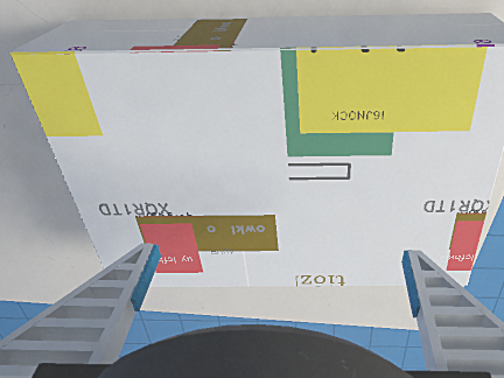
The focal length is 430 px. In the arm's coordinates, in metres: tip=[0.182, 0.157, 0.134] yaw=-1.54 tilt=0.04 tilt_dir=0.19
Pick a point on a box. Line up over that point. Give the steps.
Box: at (280, 140)
Where the gripper would land: (290, 175)
Offset right in the picture ≈ -0.004 m
Offset up in the picture ≈ 0.018 m
Picture right, in the arm's axes = (cos(yaw), sin(yaw)) = (cos(-1.54), sin(-1.54)) = (0.031, -1.000)
Picture up, in the arm's axes = (-sin(yaw), cos(yaw)) = (1.000, 0.031)
Move = offset right × picture right + offset up × picture up = -0.004 × (0.031, -1.000) + 0.018 × (1.000, 0.031) = (0.018, 0.005) m
New position = tip + move = (0.182, 0.157) + (0.018, 0.005) = (0.200, 0.162) m
Distance to move = √(0.018² + 0.005²) = 0.019 m
Lined up to begin with (within 0.02 m)? 0.019 < 0.02, so yes
